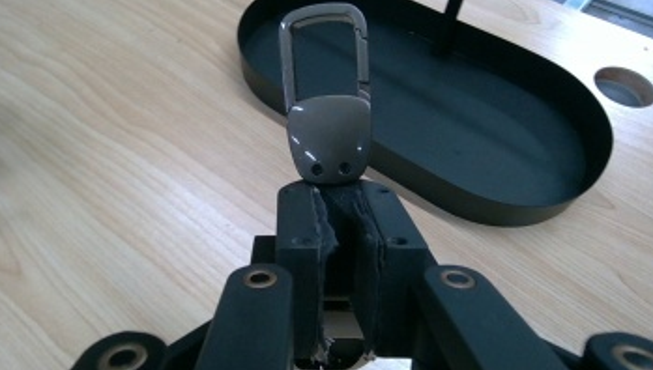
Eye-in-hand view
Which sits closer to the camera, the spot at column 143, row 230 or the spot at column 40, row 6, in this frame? spot at column 143, row 230
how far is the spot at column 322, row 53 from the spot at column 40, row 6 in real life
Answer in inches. 11.0
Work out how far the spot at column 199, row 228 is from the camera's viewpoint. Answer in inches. 10.3
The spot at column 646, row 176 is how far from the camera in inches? 12.3
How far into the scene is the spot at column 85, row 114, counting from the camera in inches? 12.1
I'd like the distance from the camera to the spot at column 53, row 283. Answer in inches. 9.3
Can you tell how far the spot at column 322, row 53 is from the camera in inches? 14.2
